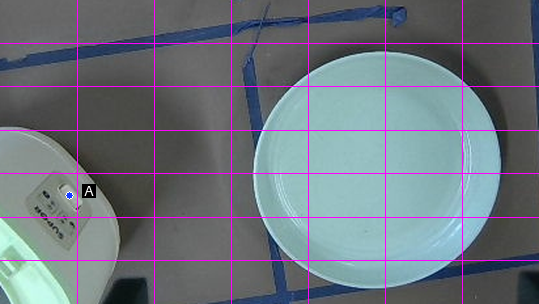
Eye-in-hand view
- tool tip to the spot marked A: 12.3 inches
